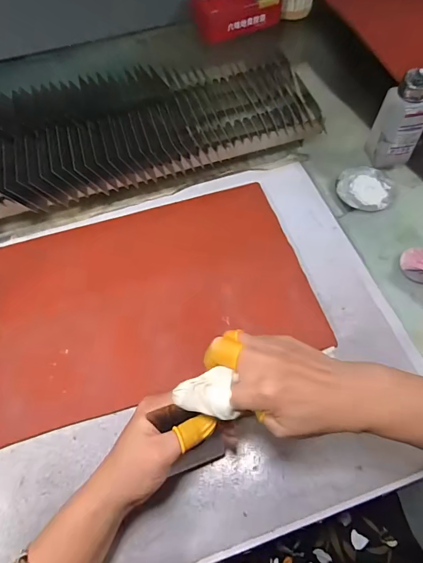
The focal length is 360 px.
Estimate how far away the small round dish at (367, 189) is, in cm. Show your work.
Edge pixels: (335, 190), (393, 190)
Physical size ≈ 8.4 cm
Size in pixels = 393 - 335 = 58 px
Distance = focal length × physical size / size in pixels = 360 × 8.4 / 58 = 52.1 cm
